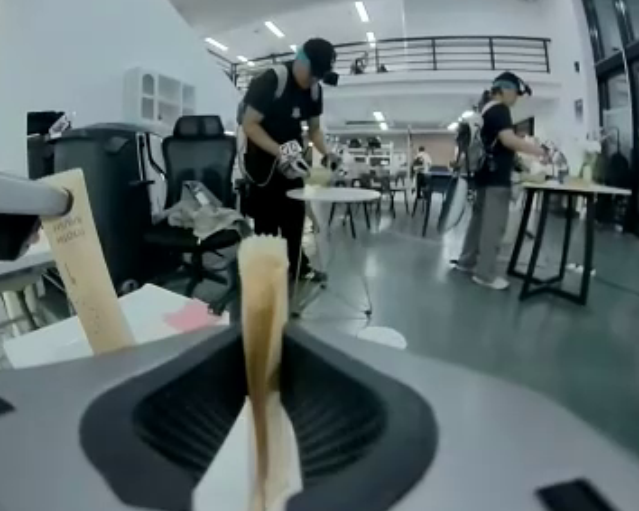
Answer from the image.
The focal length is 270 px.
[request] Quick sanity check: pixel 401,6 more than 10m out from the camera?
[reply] no
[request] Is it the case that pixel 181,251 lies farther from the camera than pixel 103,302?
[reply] yes
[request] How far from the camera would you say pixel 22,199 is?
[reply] roughly 0.13m
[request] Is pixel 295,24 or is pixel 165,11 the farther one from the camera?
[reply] pixel 295,24
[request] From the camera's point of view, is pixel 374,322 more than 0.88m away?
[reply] yes
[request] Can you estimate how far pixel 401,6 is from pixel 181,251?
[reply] roughly 7.36m
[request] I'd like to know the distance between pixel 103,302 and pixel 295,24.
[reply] roughly 8.27m
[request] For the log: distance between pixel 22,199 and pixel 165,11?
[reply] roughly 4.03m
